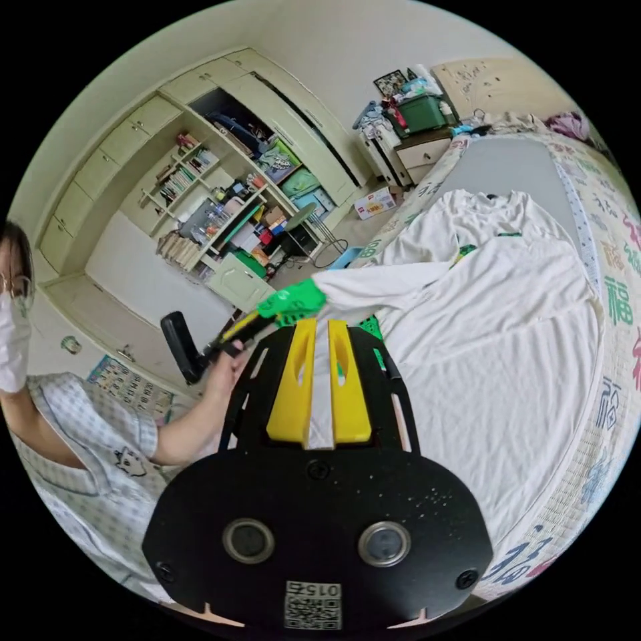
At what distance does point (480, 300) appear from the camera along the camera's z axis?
23.1cm

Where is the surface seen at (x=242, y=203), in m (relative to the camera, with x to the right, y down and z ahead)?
(-0.859, -1.302, 1.682)

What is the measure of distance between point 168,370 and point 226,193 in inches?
84.04

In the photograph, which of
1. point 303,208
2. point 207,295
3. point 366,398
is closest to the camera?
point 366,398

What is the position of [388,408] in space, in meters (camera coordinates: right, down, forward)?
(0.025, 0.032, 0.067)

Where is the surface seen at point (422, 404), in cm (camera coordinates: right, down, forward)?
(13.6, 10.8, 22.2)

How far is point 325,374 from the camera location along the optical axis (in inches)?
14.29

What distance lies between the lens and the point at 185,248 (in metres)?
1.546

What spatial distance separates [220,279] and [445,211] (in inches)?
80.19

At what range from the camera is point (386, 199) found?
1.545 metres

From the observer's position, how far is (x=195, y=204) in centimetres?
179.5

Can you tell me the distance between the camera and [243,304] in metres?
2.092

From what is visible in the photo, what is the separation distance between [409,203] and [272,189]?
5.813 feet

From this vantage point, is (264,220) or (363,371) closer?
(363,371)

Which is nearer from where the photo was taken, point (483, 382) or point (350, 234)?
point (483, 382)

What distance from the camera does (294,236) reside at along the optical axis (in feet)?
6.416

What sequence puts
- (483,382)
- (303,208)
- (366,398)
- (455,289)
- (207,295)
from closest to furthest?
1. (366,398)
2. (483,382)
3. (455,289)
4. (303,208)
5. (207,295)

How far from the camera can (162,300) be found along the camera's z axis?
2.027 meters

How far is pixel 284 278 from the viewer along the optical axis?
7.625ft

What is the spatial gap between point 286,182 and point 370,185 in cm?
118.0

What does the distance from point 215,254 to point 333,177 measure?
1.673 metres

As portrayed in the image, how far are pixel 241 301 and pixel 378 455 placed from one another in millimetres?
2258

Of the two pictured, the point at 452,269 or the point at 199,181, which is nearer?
the point at 452,269
